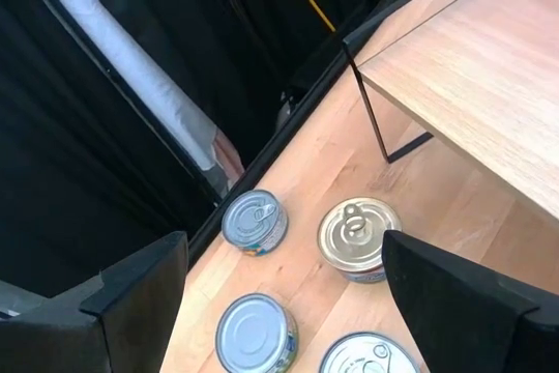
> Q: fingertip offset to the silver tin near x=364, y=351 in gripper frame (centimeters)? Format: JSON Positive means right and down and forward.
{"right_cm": 9.2, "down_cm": 17.9, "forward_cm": 13.2}
